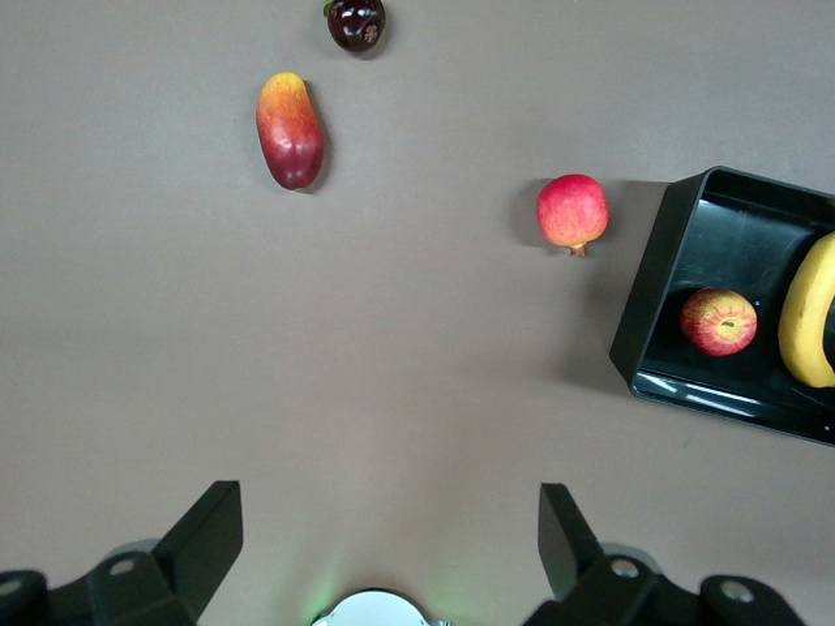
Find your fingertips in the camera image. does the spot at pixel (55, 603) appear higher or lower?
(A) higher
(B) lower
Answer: B
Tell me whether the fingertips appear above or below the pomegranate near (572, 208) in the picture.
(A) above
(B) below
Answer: B
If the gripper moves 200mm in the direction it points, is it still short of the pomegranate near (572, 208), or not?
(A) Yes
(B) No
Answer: A
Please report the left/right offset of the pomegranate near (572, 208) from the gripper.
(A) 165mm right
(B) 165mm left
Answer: A
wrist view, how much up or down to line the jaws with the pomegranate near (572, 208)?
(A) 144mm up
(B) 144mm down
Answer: A
